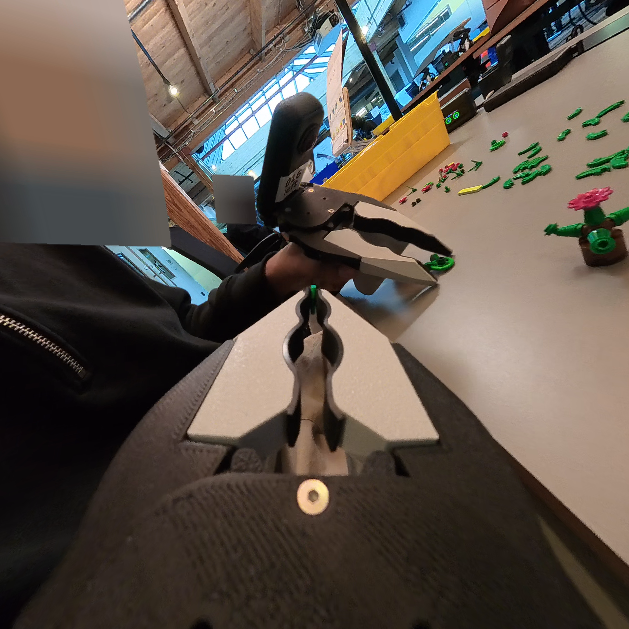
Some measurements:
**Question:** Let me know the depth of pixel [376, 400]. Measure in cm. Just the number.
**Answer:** 7.3

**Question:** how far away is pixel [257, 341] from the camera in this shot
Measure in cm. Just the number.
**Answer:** 9.4

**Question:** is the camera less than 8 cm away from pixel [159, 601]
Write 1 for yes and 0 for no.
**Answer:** 1

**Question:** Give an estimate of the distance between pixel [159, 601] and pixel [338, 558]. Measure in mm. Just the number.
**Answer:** 27

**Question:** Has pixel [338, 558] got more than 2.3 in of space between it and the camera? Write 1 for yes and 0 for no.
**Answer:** 0

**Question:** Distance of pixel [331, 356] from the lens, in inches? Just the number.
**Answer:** 4.2

